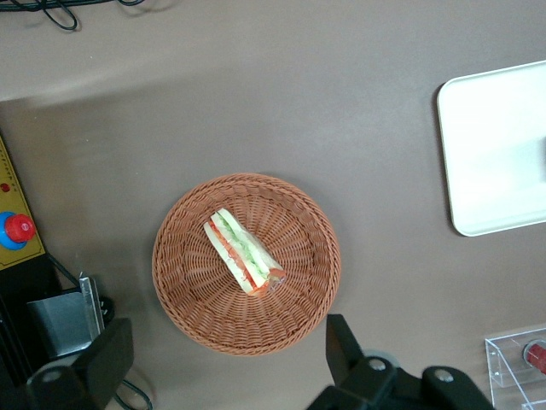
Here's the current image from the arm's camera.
[INFO] the wrapped triangular sandwich seen at (243, 253) forward offset from the jaw tips along the tool axis: 12 inches
[INFO] the wrapped triangular sandwich seen at (243, 253) L/R of the fingertips: left
